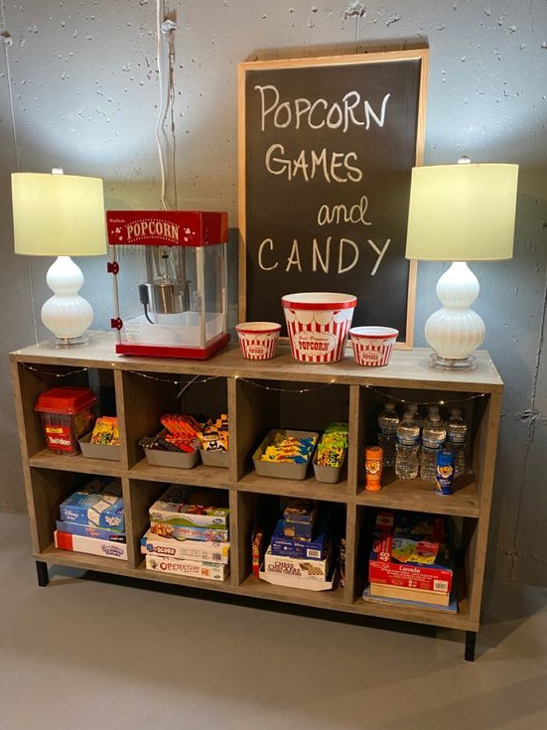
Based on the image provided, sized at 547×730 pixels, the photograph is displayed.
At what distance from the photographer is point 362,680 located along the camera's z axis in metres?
1.71

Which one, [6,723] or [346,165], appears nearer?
[6,723]

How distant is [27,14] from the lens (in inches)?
83.6

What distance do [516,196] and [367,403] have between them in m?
0.75

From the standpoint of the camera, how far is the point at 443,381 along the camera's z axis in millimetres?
1609

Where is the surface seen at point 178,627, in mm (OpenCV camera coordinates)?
(-301, 828, 1932)

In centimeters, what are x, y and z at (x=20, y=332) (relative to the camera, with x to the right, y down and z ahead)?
(-101, -13, 245)

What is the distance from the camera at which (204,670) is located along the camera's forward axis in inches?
68.9

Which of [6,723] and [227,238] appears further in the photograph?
[227,238]

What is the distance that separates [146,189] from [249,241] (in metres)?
0.43

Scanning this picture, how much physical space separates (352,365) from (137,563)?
989 millimetres

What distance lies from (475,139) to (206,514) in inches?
55.9

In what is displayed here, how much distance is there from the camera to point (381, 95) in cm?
185

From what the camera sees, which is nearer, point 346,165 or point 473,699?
point 473,699

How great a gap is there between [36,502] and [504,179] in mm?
1778

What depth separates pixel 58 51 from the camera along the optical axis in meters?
2.12

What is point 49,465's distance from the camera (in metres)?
2.05

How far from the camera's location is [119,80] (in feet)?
6.84

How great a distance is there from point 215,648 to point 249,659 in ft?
0.38

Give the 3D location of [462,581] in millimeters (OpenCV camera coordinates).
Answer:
(601, 690, 1947)

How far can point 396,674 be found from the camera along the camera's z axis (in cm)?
173
